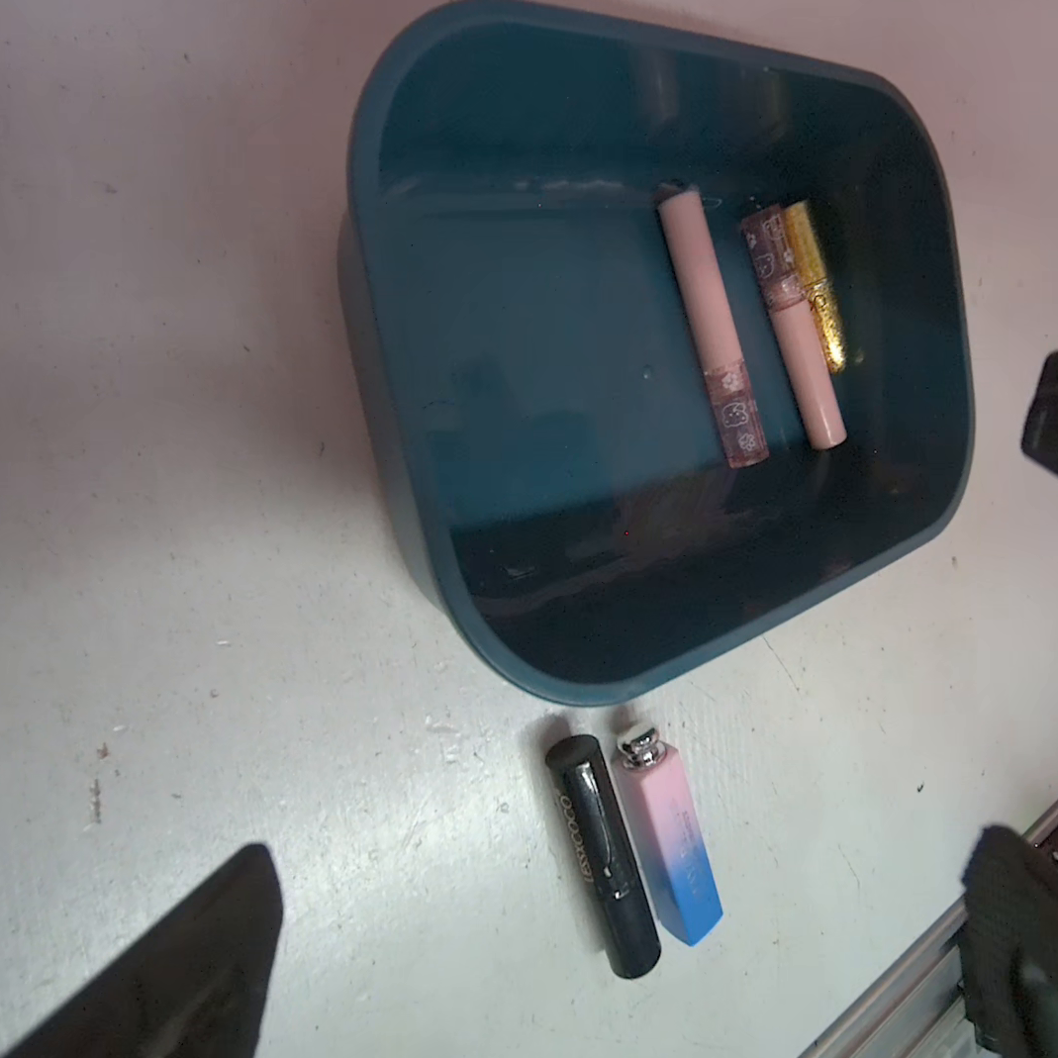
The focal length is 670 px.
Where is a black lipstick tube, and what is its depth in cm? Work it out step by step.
Pixel: (587, 799)
Edges: (567, 737), (640, 976)
Span in the image = √((640 − 567)² + (976 − 737)²) = 250 px
Actual span ≈ 8.4 cm
Depth = focal length × actual span / span in the image = 670 × 8.4 / 250 = 22.5 cm
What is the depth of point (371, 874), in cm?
19.9
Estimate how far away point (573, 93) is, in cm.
18.6
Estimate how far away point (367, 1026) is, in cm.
19.7
